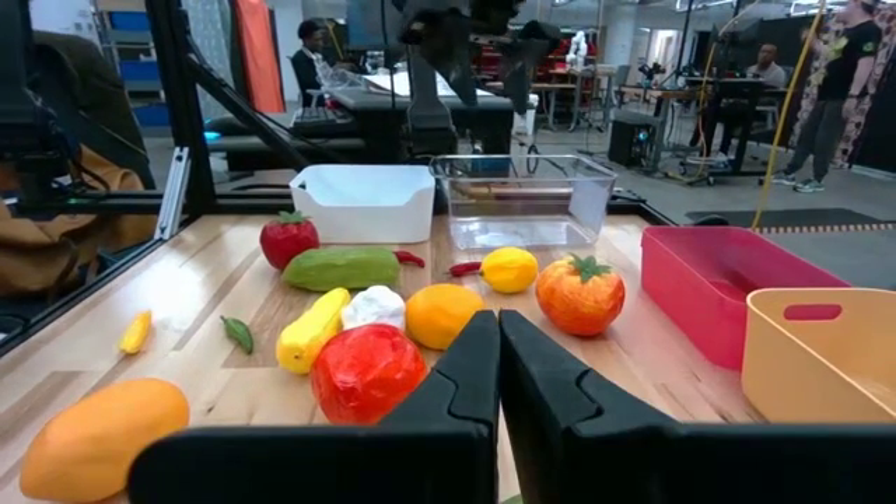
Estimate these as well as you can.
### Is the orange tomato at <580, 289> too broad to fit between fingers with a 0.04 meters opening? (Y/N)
Y

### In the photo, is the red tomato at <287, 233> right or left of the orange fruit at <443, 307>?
left

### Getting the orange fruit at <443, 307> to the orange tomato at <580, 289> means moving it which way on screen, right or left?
right

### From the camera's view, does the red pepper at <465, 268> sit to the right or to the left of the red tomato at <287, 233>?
right

